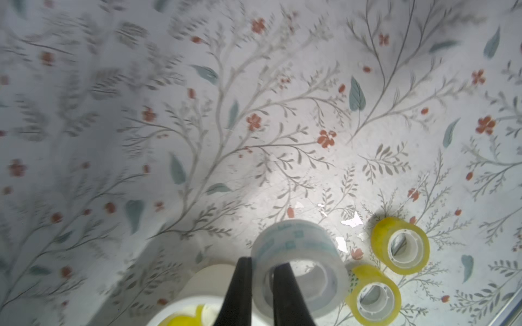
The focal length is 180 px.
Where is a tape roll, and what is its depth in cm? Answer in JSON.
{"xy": [394, 232], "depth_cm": 17.1}
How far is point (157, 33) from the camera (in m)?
0.184
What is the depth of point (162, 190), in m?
0.186
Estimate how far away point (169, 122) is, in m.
0.185
